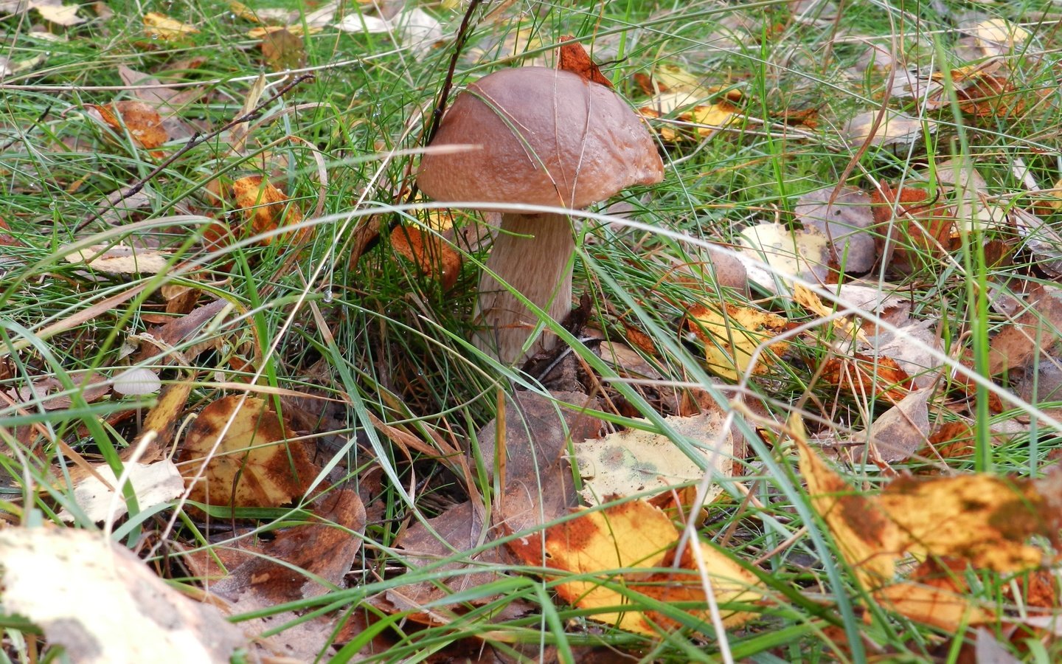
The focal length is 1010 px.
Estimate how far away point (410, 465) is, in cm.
35.3
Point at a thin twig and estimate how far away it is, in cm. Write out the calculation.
Pixel: (195, 144)
Opposite edges: (74, 231), (309, 74)
Apparent size = sqrt((309 - 74)^2 + (231 - 74)^2) = 283 px
True size ≈ 11.7 cm
Distance = focal length * true size / apparent size = 1010 * 11.7 / 283 = 41.8 cm
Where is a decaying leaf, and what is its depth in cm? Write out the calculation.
Pixel: (627, 553)
Opposite edges: (511, 541), (759, 596)
Apparent size = sqrt((759 - 511)^2 + (596 - 541)^2) = 254 px
True size ≈ 6.9 cm
Distance = focal length * true size / apparent size = 1010 * 6.9 / 254 = 27.4 cm
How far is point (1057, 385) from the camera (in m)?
0.381
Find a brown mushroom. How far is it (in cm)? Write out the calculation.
Pixel: (535, 169)
Opposite edges: (500, 360), (557, 71)
Apparent size = sqrt((557 - 500)^2 + (360 - 71)^2) = 295 px
True size ≈ 10.0 cm
Distance = focal length * true size / apparent size = 1010 * 10.0 / 295 = 34.2 cm
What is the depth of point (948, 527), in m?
0.222
